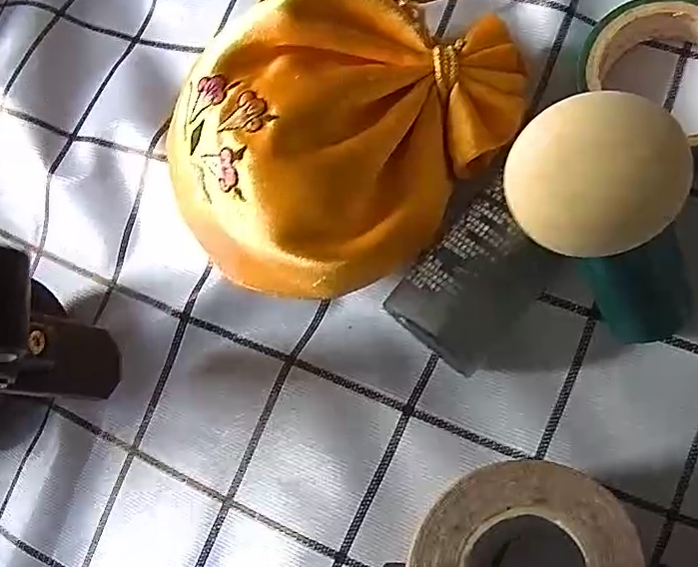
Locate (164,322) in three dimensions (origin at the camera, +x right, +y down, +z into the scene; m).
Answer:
(-0.052, 0.010, 0.207)

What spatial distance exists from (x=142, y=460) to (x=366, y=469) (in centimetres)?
6.5

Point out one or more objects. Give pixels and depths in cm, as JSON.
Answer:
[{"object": "small grey bottle", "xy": [474, 278], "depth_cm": 16.3}, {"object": "green tape roll", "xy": [674, 67], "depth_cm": 18.4}, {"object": "green handle", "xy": [598, 172], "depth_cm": 13.5}, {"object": "yellow satin pouch", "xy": [323, 156], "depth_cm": 16.5}]

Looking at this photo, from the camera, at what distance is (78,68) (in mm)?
239

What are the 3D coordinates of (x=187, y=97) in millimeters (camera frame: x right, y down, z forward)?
(-41, -46, 178)

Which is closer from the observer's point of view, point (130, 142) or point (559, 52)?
point (559, 52)

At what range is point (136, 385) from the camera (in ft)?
0.673

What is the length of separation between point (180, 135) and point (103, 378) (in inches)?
2.41

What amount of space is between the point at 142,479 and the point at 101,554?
24 millimetres

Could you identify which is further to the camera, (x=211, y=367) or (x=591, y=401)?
(x=211, y=367)

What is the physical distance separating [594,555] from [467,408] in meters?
0.067

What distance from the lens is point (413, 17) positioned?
17.5cm

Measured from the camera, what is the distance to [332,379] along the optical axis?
19.2cm

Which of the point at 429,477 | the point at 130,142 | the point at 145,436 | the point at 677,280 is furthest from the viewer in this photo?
the point at 130,142

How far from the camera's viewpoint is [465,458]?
174mm

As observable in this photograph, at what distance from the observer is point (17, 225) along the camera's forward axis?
237 millimetres

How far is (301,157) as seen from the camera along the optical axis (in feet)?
0.540

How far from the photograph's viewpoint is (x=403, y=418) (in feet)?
0.599
